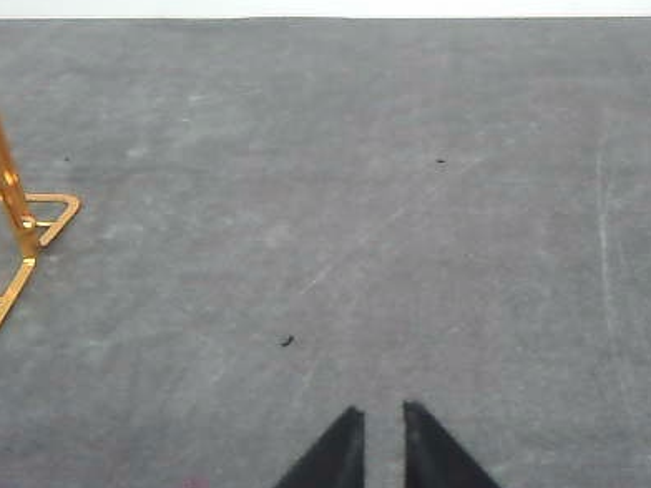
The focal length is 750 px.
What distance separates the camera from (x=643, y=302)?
0.324 metres

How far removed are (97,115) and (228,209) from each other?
0.168 metres

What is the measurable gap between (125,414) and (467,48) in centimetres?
43.8

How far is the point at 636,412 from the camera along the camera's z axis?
27.1 centimetres

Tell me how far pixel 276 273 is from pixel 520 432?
14.2 centimetres

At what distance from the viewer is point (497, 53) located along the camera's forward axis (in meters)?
0.601

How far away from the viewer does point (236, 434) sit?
27.5cm

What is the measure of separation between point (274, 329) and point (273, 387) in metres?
0.035

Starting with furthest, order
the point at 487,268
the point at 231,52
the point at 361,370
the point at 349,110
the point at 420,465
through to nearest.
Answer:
1. the point at 231,52
2. the point at 349,110
3. the point at 487,268
4. the point at 361,370
5. the point at 420,465

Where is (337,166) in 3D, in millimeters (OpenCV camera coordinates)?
(7, -46, 447)

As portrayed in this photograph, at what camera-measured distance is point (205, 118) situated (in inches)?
20.15

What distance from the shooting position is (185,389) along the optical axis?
295 millimetres

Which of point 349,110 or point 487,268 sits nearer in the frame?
point 487,268

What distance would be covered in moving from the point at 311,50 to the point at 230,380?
38.6 centimetres

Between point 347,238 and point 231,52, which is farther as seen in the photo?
point 231,52

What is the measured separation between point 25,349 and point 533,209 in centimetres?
25.3

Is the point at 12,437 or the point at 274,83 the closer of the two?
the point at 12,437

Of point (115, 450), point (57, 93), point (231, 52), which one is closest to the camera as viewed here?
point (115, 450)

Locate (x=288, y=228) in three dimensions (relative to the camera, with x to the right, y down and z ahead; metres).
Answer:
(-0.019, -0.008, 0.391)

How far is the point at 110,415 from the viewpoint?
285 millimetres

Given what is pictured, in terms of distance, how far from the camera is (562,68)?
1.858ft

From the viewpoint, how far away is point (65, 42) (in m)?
0.654

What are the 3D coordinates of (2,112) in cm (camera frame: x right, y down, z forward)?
(-21.8, -9.0, 53.3)
